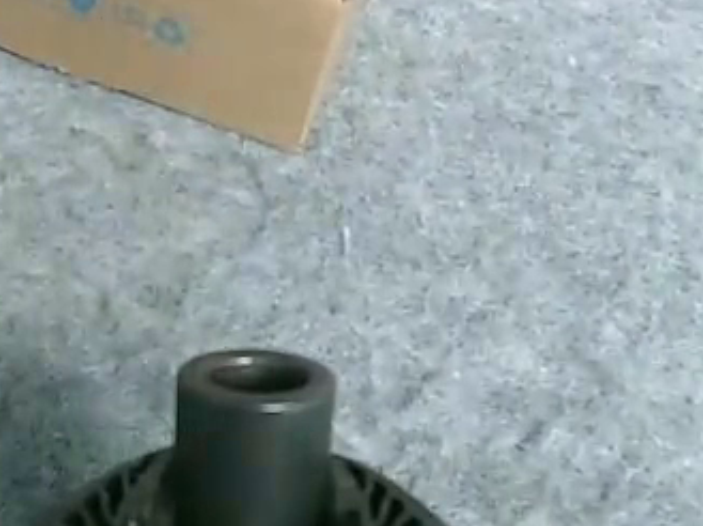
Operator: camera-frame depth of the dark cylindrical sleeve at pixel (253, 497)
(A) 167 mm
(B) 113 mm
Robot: B
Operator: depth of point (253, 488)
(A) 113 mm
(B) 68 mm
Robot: A
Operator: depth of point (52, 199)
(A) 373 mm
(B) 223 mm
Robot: B
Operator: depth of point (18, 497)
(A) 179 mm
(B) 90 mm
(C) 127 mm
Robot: A
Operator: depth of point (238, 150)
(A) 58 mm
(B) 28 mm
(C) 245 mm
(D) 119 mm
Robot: C
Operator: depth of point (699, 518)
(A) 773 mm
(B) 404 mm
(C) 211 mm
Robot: C
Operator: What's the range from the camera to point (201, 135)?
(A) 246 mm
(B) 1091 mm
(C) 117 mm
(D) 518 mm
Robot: A
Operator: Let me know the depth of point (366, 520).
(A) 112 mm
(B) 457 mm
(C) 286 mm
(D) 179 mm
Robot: A
